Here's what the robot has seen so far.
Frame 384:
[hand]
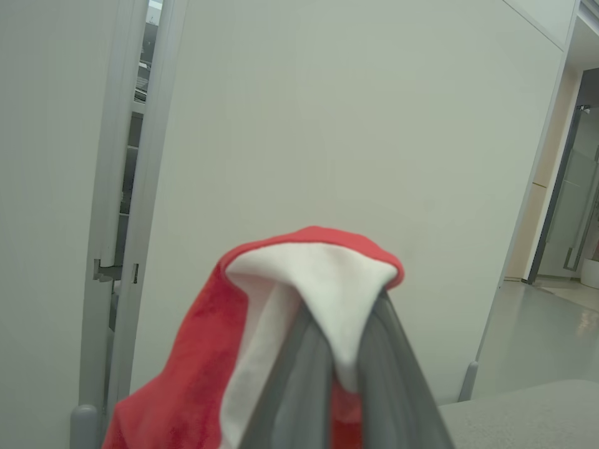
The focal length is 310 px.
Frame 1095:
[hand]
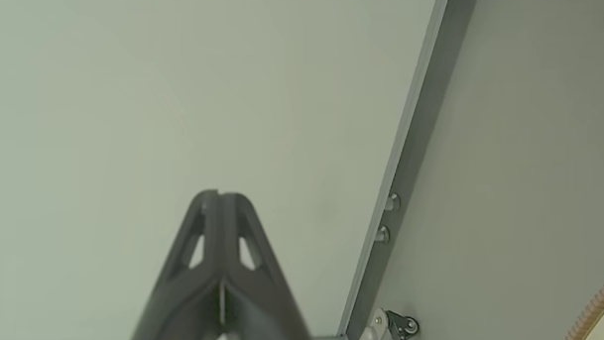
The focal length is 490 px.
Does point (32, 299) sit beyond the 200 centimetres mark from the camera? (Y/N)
N
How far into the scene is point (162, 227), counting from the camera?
roughly 89.1 centimetres
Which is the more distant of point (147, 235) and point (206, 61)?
point (147, 235)
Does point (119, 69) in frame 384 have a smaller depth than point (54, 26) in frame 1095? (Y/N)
Y
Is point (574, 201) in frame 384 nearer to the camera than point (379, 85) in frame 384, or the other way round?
point (379, 85) in frame 384
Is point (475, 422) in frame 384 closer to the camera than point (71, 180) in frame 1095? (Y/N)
Y
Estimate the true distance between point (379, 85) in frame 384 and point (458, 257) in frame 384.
roughly 50.9 centimetres
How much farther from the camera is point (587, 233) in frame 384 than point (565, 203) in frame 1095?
282.3 centimetres
